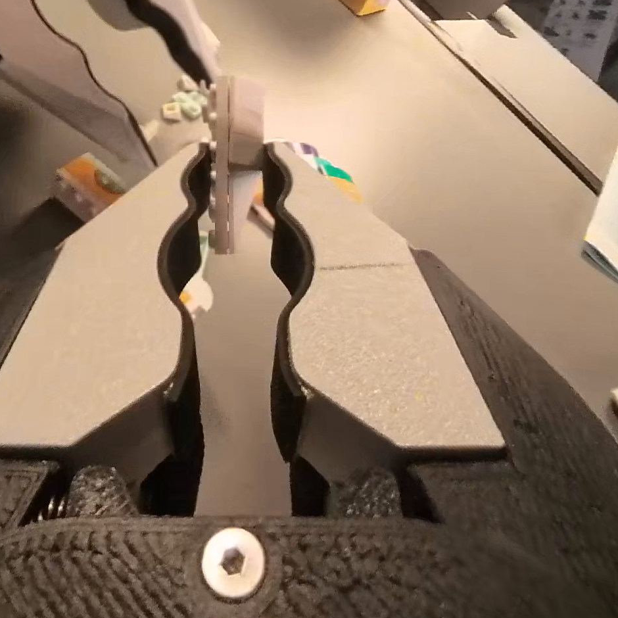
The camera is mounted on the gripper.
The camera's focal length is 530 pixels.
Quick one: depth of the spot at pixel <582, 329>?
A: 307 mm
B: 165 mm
A
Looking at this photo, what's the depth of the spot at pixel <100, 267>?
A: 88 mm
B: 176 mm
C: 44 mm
A
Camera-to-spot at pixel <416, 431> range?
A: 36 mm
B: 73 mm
B
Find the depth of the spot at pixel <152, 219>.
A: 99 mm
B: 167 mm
A
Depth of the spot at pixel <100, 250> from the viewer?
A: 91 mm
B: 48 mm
A
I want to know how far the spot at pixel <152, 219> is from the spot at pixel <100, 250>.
13 mm.
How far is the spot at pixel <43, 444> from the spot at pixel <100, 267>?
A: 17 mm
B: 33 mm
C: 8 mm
B
